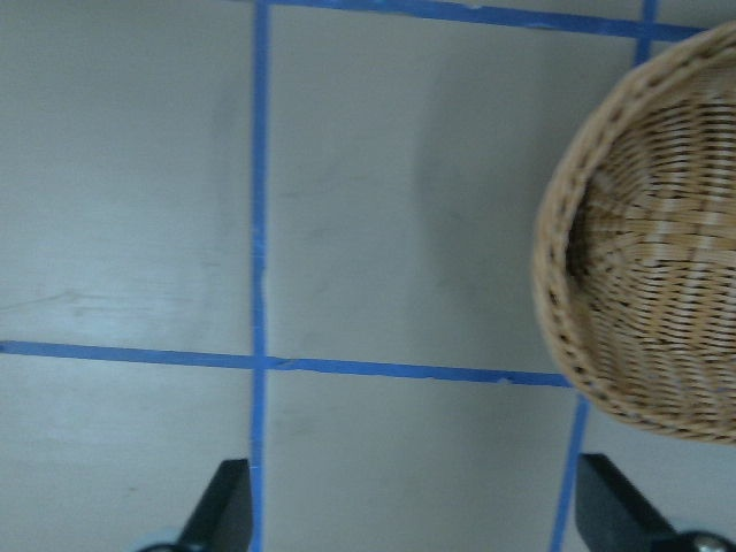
the point at 615,250 observed depth	35.5 cm.
the point at 489,55 camera range	32.9 cm.
camera-to-point at 512,320 distance	37.4 cm.
